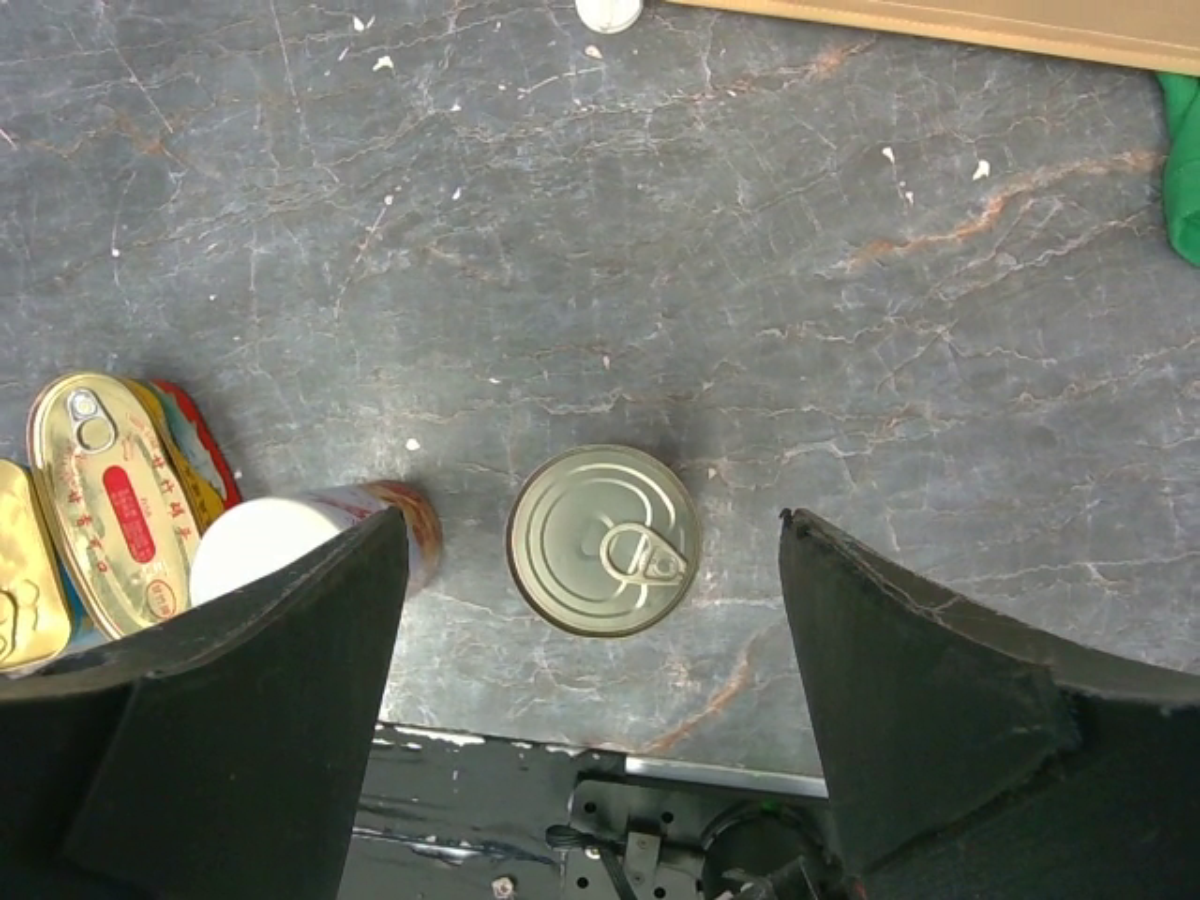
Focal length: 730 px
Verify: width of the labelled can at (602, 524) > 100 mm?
no
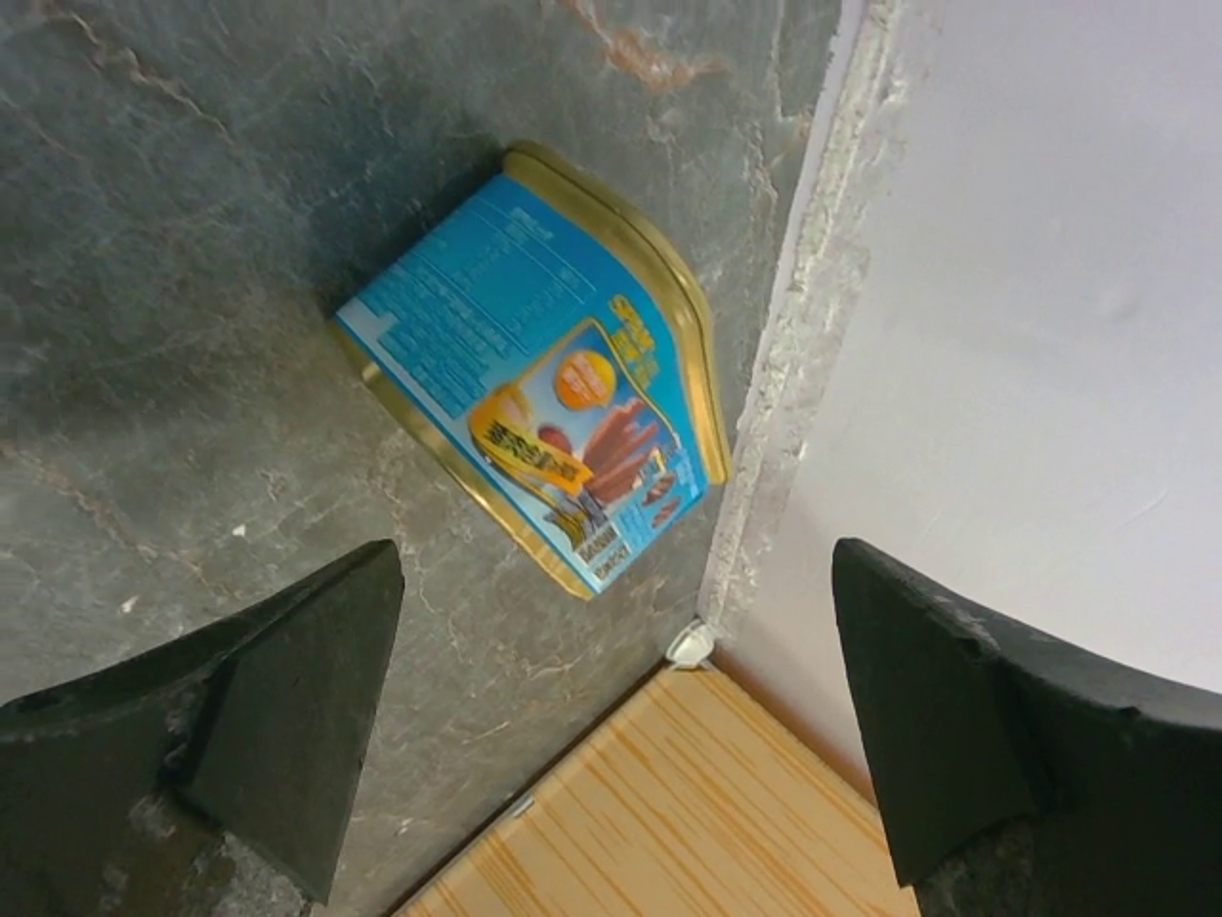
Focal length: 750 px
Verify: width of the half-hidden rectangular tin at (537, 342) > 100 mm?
no
